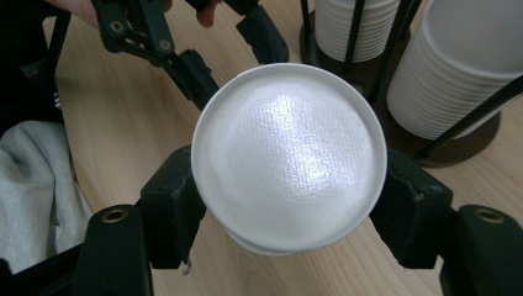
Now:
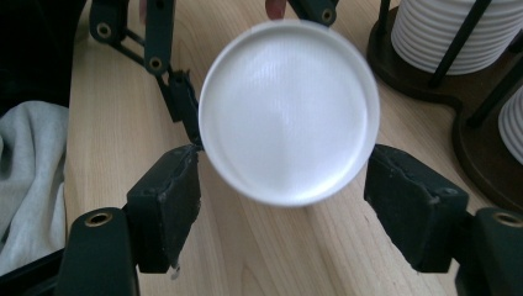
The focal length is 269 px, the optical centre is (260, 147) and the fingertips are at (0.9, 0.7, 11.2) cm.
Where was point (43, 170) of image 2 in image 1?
[61, 172]
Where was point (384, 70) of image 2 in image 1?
[312, 62]
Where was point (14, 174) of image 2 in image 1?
[34, 176]
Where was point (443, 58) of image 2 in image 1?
[347, 49]
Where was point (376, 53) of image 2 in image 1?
[305, 48]
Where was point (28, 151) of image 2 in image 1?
[40, 159]
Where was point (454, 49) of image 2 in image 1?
[352, 41]
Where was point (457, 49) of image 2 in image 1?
[353, 40]
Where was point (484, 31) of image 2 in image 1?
[368, 24]
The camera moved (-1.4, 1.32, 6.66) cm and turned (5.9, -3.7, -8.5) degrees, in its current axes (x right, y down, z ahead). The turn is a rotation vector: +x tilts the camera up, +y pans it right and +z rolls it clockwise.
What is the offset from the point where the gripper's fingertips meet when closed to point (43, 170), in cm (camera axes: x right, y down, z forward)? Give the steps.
In image 1: (61, 172)
Lens distortion: small
With the camera's turn undone = (61, 172) rotated by (-5.9, 3.7, 8.5) degrees = (82, 171)
Shift in x = 82 - 43 = 39 px
Pixels from centre = 82 - 260 = -178 px
Depth = (focal length * move right - pixels from centre * move ahead) / shift = (269 * (-1.4) - (-178) * 6.66) / 39 = (-376.6 - (-1185.48)) / 39 = 808.88 / 39 = 20.7 cm
Right of the camera ~ -16.9 cm
Down from the camera ~ 1.8 cm
Offset = (right, down, depth) - fingertips = (-16.9, 1.8, 20.7) - (0.9, 0.7, 11.2) = (-17.8, 1.1, 9.5) cm
Between the fingers? no
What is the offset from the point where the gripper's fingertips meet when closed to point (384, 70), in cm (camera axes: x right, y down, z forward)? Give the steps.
In image 1: (312, 62)
Lens distortion: small
With the camera's turn undone = (312, 62) rotated by (-5.9, 3.7, 8.5) degrees = (339, 100)
Shift in x = 339 - 384 = -45 px
Pixels from centre = 339 - 260 = 79 px
Depth = (focal length * move right - pixels from centre * move ahead) / shift = (269 * (-1.4) - 79 * 6.66) / (-45) = (-376.6 - 526.14) / (-45) = -902.74 / (-45) = 20.1 cm
Right of the camera = (x - centre x) * depth / focal length = (384 - 260) * 20.1 / 269 = 9.3 cm
Down from the camera = (y - centre y) * depth / focal length = (70 - 147) * 20.1 / 269 = -5.8 cm
Offset = (right, down, depth) - fingertips = (9.3, -5.8, 20.1) - (0.9, 0.7, 11.2) = (8.4, -6.5, 8.9) cm
Between the fingers? no
